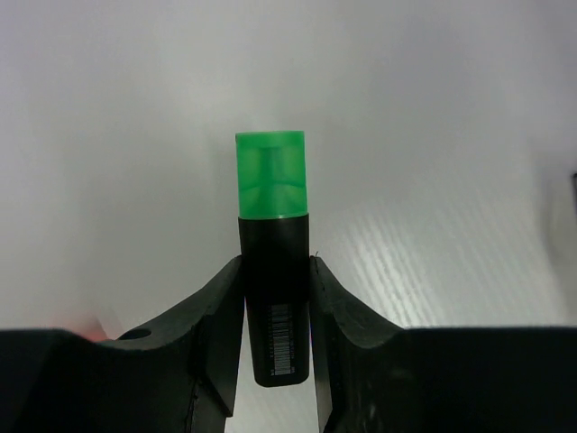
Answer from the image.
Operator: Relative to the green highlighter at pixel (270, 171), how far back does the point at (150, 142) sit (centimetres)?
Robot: 5.5 centimeters.
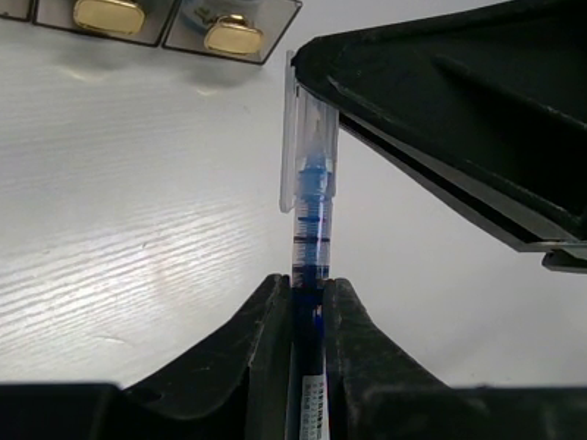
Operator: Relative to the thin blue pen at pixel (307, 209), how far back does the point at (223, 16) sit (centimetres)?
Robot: 23.6 centimeters.
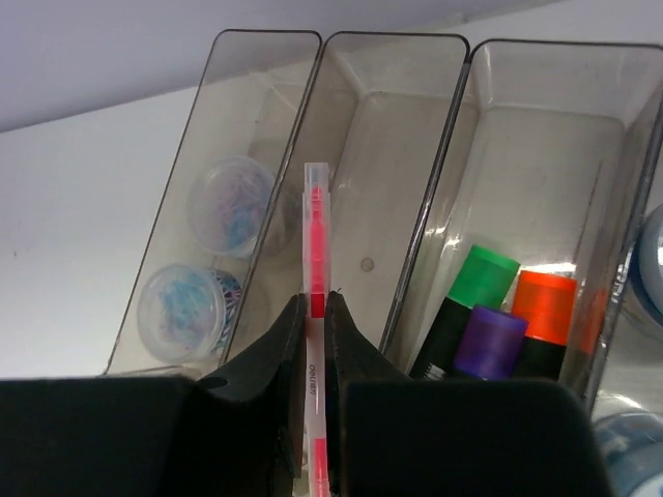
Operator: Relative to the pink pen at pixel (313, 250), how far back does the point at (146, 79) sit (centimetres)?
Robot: 20.0 centimeters.
